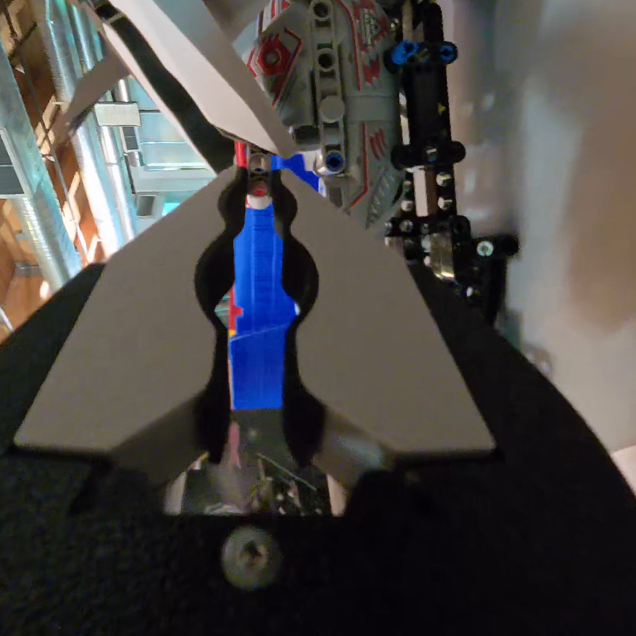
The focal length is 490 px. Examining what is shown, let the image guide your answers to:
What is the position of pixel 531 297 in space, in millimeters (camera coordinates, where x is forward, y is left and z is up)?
(165, -66, 9)

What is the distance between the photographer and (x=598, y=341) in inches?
5.46

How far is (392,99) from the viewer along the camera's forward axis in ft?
0.498

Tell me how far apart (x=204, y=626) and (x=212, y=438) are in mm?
33

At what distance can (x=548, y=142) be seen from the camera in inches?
5.74

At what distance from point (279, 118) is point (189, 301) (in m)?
0.073

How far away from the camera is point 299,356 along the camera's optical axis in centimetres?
8.0

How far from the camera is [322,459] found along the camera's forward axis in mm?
78

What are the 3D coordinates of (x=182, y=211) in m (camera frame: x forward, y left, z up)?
(0.106, 0.032, 0.025)

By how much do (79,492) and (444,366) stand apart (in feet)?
0.179

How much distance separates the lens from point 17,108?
334.4 centimetres

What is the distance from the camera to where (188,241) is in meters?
0.099

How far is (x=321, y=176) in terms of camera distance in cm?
15.0

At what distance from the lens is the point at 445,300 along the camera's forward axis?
9.3 centimetres

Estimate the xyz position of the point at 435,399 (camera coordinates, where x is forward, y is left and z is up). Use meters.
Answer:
(0.077, -0.016, -0.011)
